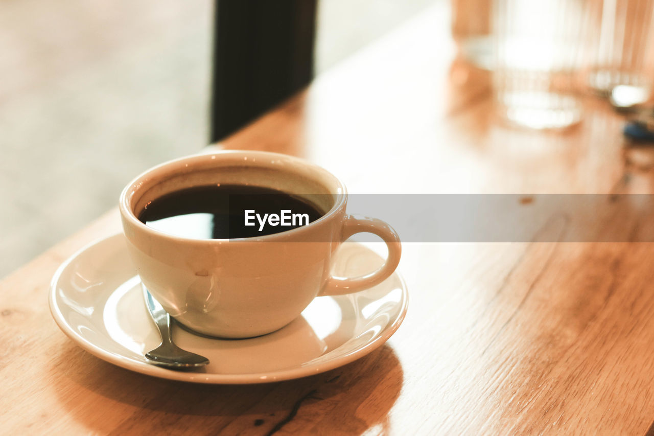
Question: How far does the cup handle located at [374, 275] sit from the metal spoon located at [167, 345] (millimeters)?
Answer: 93 millimeters

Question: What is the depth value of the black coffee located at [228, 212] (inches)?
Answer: 17.1 inches

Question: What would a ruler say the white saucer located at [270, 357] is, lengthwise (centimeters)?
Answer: 14.4 centimeters

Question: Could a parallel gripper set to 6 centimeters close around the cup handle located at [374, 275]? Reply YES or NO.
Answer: YES

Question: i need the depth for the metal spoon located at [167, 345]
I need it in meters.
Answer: 0.393 meters

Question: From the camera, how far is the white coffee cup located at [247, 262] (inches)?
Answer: 15.0 inches

